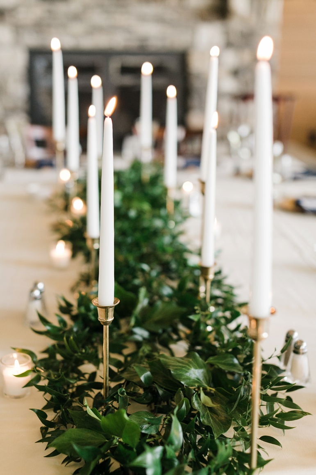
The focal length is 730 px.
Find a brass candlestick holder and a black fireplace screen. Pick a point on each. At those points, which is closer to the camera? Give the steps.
Brass candlestick holder: at (258, 337), depth ≈ 81.9 cm
Black fireplace screen: at (113, 85), depth ≈ 495.2 cm
Comparison: 81.9 < 495.2
Closer: brass candlestick holder
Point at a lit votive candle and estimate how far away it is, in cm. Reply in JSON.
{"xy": [60, 255], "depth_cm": 153.7}
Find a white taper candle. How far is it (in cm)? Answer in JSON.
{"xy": [262, 184], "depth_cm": 78.0}
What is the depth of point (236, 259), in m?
1.615
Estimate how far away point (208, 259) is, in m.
1.095
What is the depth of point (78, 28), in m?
4.815
